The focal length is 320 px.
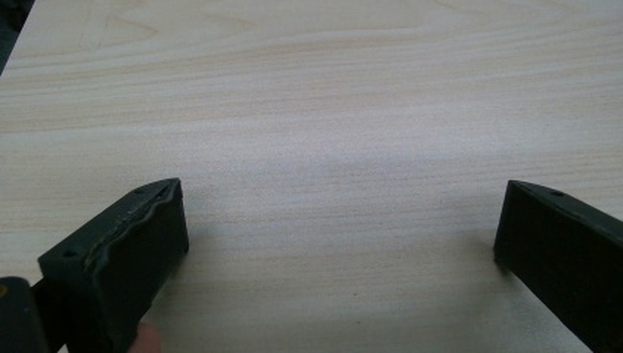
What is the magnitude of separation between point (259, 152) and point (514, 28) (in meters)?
0.12

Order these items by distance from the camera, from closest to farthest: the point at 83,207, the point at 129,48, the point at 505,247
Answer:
1. the point at 505,247
2. the point at 83,207
3. the point at 129,48

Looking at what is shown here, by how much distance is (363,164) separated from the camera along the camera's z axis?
11.0 centimetres

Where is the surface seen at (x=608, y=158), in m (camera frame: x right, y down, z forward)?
(0.104, -0.006, 0.111)

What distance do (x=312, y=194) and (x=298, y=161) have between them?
0.042ft

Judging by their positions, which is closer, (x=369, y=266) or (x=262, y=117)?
(x=369, y=266)

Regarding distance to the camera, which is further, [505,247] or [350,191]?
[350,191]

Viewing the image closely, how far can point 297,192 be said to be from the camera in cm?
10.5

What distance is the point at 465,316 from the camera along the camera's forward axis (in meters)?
0.09

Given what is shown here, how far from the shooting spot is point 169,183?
0.08m

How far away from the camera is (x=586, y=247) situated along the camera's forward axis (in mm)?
61

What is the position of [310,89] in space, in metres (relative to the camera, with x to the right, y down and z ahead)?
(0.000, -0.034, 0.124)

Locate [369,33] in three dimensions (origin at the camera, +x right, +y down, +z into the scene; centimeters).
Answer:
(2.5, -6.1, 13.7)

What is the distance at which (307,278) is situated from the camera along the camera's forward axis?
9.4 cm

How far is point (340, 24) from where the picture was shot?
139 millimetres

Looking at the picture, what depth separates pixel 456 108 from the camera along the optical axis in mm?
120

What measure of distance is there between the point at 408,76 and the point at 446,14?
43 mm

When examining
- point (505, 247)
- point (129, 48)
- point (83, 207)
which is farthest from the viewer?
point (129, 48)

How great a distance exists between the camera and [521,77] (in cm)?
12.6

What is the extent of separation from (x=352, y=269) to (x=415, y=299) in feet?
0.06

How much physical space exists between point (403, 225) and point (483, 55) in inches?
3.30

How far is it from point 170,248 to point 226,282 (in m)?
0.02

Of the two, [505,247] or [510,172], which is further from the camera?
[510,172]
